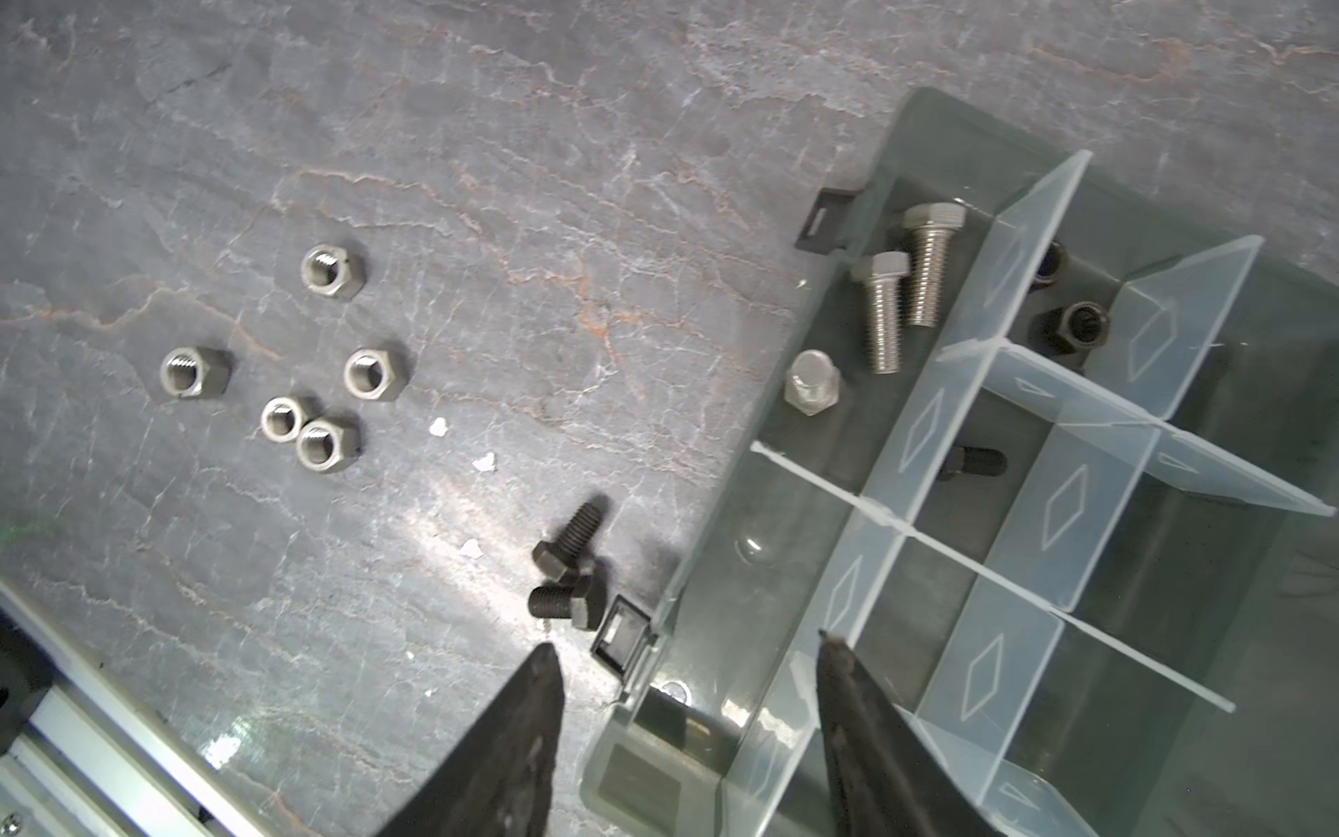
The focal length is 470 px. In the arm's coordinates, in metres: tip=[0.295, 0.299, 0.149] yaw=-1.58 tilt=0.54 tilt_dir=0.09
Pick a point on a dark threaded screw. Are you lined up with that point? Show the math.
Dark threaded screw: at (579, 530)
Spot straight below the gripper: (695, 561)
Offset right in the picture: about -0.055 m
Offset up in the picture: about 0.005 m
Picture right, in the arm's axes = (cos(yaw), sin(yaw)) = (cos(-1.58), sin(-1.58)) = (-0.009, -1.000)
Picture up, in the arm's axes = (-sin(yaw), cos(yaw)) = (1.000, -0.009)
Move = offset right * picture right + offset up * picture up = -0.055 * (-0.009, -1.000) + 0.005 * (1.000, -0.009) = (0.005, 0.055) m
Target = tip + move = (0.295, 0.299) + (0.005, 0.055) = (0.300, 0.354) m
Distance to move = sqrt(0.005^2 + 0.055^2) = 0.055 m
Lined up (within 0.02 m)? 0.055 >= 0.02, so no
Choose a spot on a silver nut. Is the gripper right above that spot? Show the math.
Silver nut: at (192, 373)
Spot straight below the gripper: (695, 561)
Offset right in the picture: about -0.262 m
Offset up in the picture: about 0.076 m
Picture right, in the arm's axes = (cos(yaw), sin(yaw)) = (cos(-1.58), sin(-1.58)) = (-0.009, -1.000)
Picture up, in the arm's axes = (-sin(yaw), cos(yaw)) = (1.000, -0.009)
Move = offset right * picture right + offset up * picture up = -0.262 * (-0.009, -1.000) + 0.076 * (1.000, -0.009) = (0.078, 0.261) m
Target = tip + move = (0.295, 0.299) + (0.078, 0.261) = (0.373, 0.560) m
Distance to move = sqrt(0.078^2 + 0.261^2) = 0.272 m
Lined up (within 0.02 m)? 0.272 >= 0.02, so no
